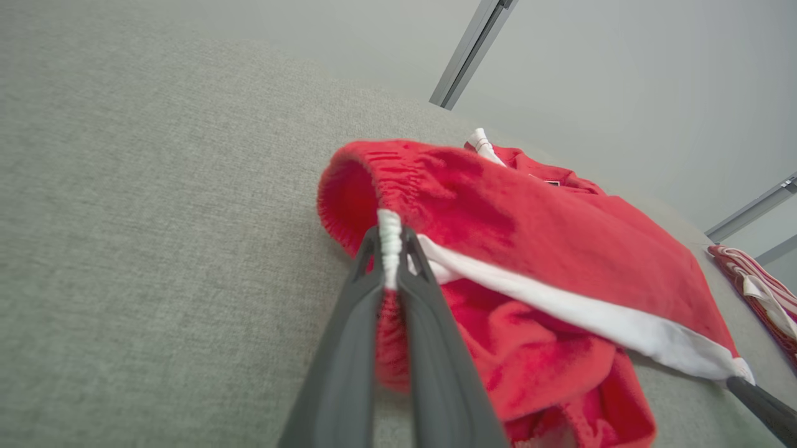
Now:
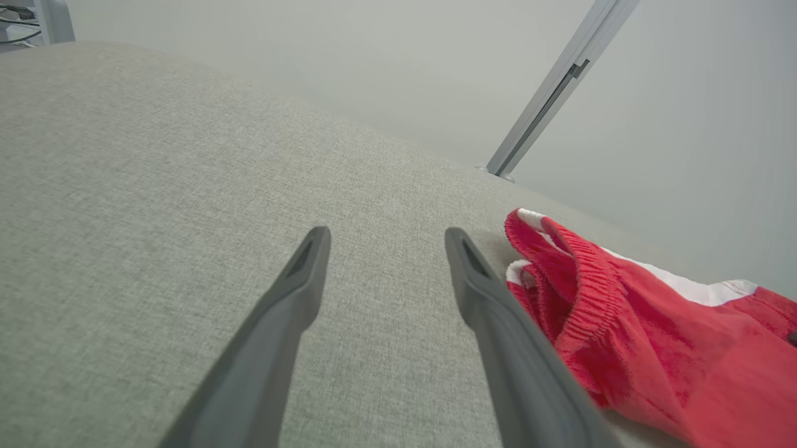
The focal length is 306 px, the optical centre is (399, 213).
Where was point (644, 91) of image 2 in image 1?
[571, 21]
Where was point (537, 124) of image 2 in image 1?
[473, 58]
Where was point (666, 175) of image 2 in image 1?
[592, 107]
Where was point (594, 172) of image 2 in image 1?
[528, 107]
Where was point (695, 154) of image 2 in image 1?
[617, 85]
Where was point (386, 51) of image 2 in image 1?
out of view
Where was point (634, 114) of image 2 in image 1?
[562, 46]
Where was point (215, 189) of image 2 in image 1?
[104, 91]
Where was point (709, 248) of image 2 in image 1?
[630, 176]
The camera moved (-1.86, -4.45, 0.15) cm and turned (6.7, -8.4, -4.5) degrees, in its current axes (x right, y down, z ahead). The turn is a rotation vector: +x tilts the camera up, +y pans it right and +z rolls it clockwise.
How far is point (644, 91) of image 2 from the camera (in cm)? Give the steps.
Match in image 1: (571, 21)
Lens distortion: small
Corrected for the turn = (571, 21) rotated by (-6.7, 8.4, 4.5) degrees = (636, 67)
Parallax in y = 67 - 91 = -24 px
Pixels from centre = 67 - 213 = -146 px
Depth = (focal length * move down - pixels from centre * move ahead) / parallax = (306 * (-4.45) - (-146) * 0.15) / (-24) = (-1361.7 - (-21.9)) / (-24) = -1339.8 / (-24) = 55.8 cm
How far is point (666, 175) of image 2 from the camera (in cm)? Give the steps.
Match in image 1: (592, 107)
Lens distortion: small
Corrected for the turn = (592, 107) rotated by (-6.7, 8.4, 4.5) degrees = (661, 154)
Parallax in y = 154 - 175 = -21 px
Pixels from centre = 154 - 213 = -59 px
Depth = (focal length * move down - pixels from centre * move ahead) / parallax = (306 * (-4.45) - (-59) * 0.15) / (-21) = (-1361.7 - (-8.85)) / (-21) = -1352.85 / (-21) = 64.4 cm
